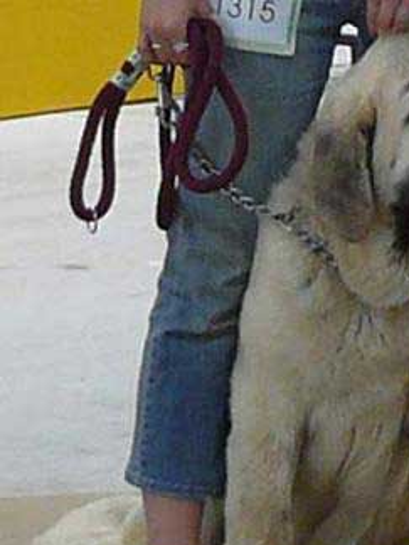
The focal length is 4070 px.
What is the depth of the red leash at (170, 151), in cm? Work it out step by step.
Edges: (215, 23), (79, 220)
Real span ≈ 28.7 cm
Span in the image = √((215 − 79)² + (220 − 23)²) = 239 px
Depth = focal length × real span / span in the image = 4070 × 28.7 / 239 = 488.7 cm
